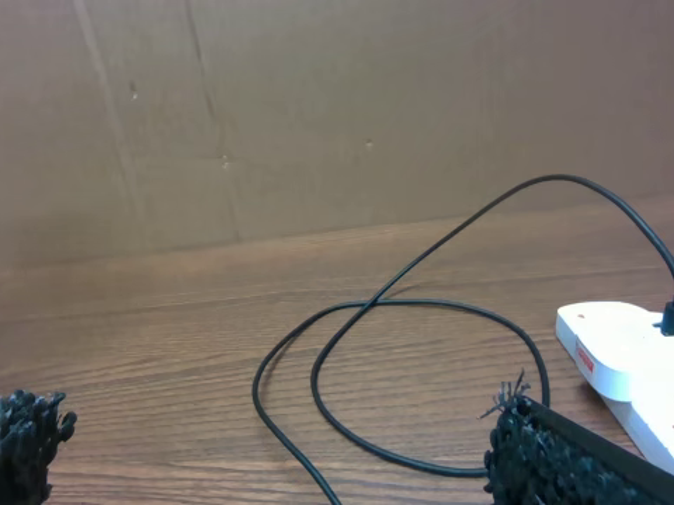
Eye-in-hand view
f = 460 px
<question>gripper to the white power strip: go left or go right?</question>
<answer>right</answer>
